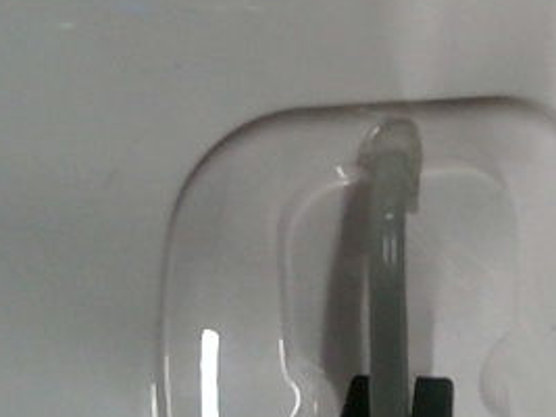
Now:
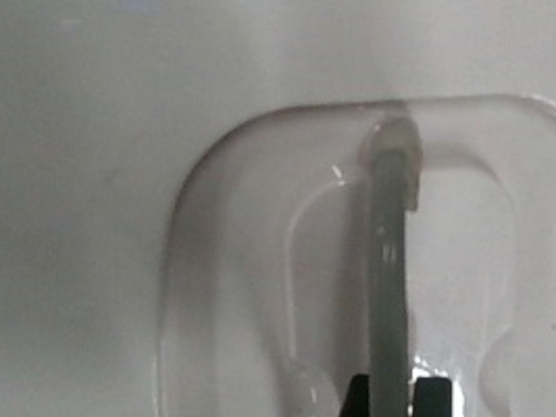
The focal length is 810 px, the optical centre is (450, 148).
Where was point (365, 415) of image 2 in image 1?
on the gripper
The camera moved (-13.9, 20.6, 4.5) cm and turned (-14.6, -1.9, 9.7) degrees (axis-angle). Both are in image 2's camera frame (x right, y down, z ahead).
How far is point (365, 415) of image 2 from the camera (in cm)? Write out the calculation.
In image 1: it moves with the camera, so can't triangulate
Depth by eye ≈ 14.5 cm
